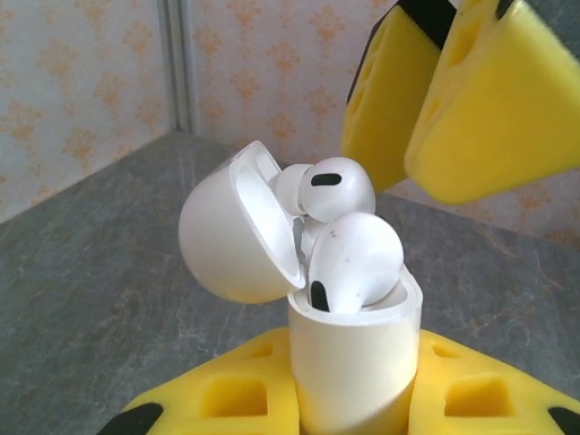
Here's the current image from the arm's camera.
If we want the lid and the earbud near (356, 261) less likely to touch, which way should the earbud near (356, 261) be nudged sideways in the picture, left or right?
right
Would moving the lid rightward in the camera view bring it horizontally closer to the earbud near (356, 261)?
yes
